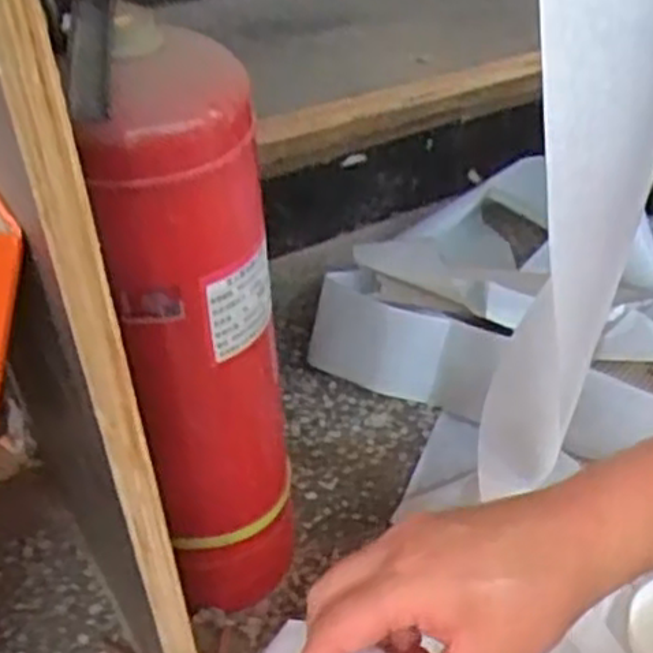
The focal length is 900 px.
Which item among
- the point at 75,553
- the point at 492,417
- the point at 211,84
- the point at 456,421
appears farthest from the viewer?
the point at 456,421

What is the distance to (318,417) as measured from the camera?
32.88 inches

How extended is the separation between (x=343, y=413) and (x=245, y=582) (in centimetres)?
21.6

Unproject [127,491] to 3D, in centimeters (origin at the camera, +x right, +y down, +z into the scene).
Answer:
(-9.3, 7.9, 43.2)

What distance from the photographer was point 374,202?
105.3cm

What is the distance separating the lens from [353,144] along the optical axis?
0.989 metres

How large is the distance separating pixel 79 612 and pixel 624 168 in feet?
1.681

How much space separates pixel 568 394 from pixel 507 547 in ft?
0.694

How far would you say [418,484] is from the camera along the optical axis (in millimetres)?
756

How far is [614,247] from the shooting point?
44.5 centimetres

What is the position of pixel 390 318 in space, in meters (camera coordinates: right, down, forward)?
(0.060, -0.006, 0.833)

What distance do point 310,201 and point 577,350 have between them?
563 millimetres

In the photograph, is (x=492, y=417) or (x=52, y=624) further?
(x=52, y=624)

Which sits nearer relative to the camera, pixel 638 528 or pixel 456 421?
pixel 638 528

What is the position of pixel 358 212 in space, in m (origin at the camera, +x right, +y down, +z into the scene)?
(0.039, -0.128, 1.051)

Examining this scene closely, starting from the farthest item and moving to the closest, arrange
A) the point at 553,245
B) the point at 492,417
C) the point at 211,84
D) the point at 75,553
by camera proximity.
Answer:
the point at 75,553 → the point at 492,417 → the point at 211,84 → the point at 553,245

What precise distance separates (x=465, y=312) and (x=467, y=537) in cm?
52.2

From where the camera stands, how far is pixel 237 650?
0.646m

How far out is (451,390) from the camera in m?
0.824

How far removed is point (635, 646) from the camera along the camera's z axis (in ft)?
1.799

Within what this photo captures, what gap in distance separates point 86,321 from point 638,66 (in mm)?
244

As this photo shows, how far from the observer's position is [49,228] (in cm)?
34.6

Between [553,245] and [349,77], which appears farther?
[349,77]
